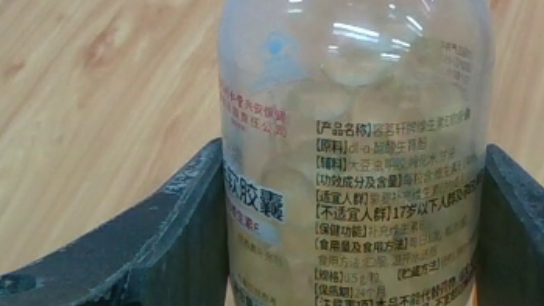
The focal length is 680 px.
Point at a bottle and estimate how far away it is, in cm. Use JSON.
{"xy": [354, 28], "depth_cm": 10.1}
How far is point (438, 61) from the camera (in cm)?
10.4
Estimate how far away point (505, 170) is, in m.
0.12
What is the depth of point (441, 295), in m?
0.12
